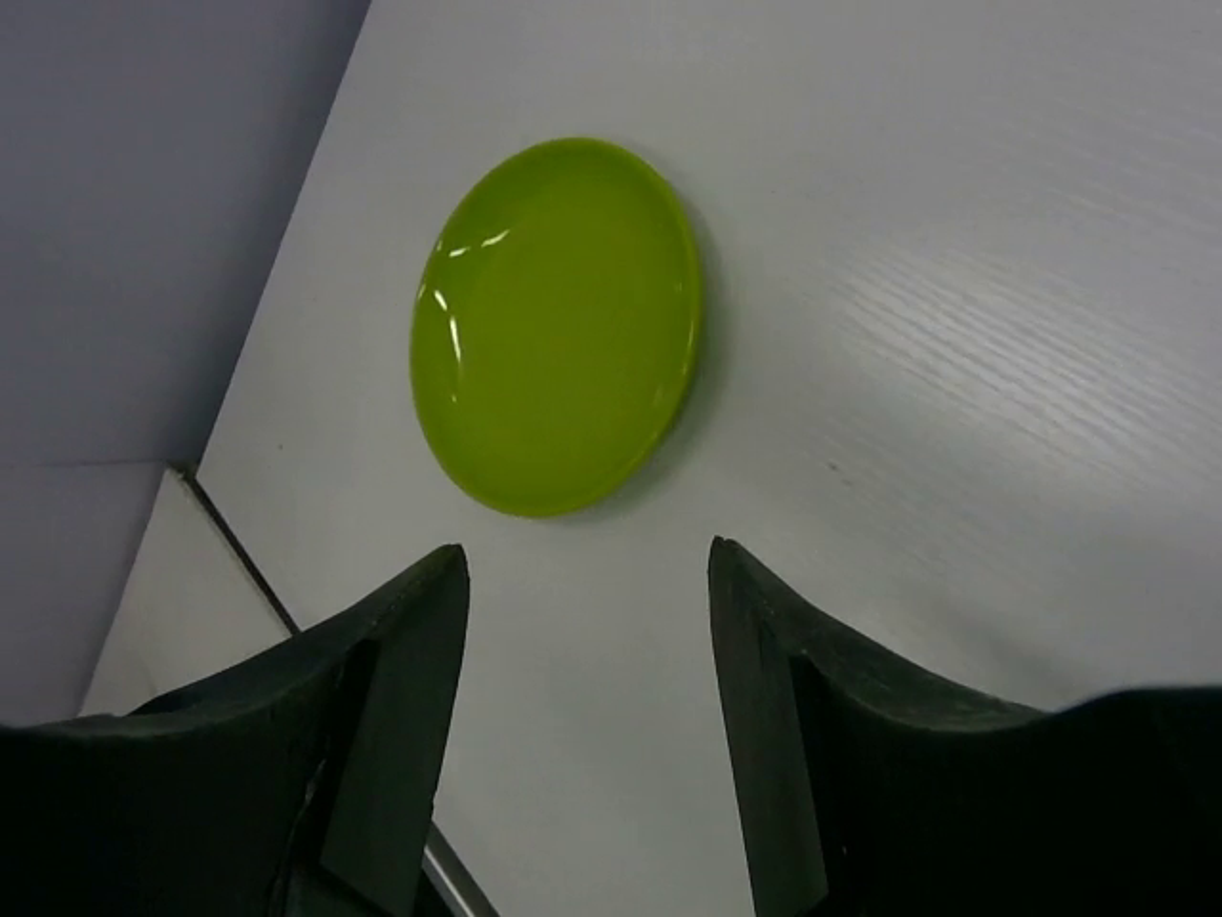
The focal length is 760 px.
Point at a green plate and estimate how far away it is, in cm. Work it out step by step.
Pixel: (558, 300)
Edges: (532, 514), (579, 139)
Size in the image = sqrt((579 - 532)**2 + (514 - 139)**2) = 378 px
Physical size ~ 15.3 cm
Distance from the camera = focal length * physical size / size in the image = 760 * 15.3 / 378 = 30.8 cm
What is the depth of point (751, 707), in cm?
10.9
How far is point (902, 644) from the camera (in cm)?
23.0
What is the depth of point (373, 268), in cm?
39.7
